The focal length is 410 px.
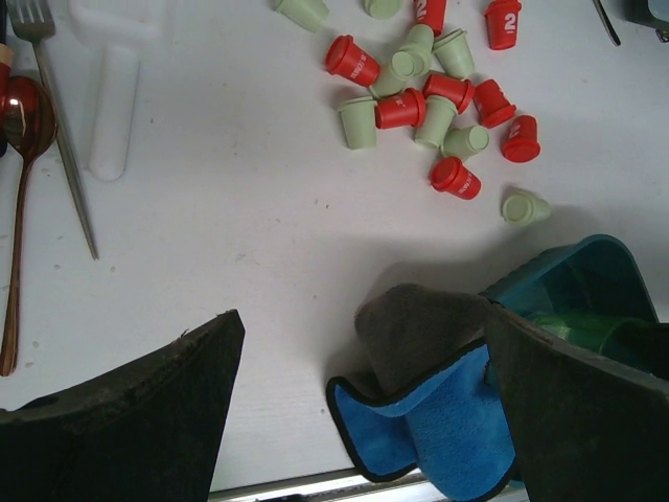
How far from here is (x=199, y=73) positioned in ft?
1.13

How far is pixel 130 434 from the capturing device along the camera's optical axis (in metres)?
0.08

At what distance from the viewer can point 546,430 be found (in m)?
0.10

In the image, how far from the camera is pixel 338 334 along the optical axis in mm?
374

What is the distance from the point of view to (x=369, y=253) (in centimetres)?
38.8

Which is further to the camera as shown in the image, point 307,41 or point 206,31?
point 307,41

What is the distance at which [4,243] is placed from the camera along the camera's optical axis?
292 mm

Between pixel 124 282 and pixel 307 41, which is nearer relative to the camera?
pixel 124 282

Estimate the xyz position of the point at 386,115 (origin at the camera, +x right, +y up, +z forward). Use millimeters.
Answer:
(47, 126, 375)

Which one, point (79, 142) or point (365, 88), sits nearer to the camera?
point (79, 142)

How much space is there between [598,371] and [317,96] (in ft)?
1.14

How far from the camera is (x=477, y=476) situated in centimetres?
31.8

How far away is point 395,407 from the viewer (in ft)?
0.98

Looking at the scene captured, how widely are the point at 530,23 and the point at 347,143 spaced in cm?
28.4

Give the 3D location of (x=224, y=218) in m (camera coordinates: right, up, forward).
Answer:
(-0.094, 0.029, 0.347)

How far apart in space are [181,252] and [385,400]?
19.8 cm

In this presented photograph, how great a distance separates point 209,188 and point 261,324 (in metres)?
0.12
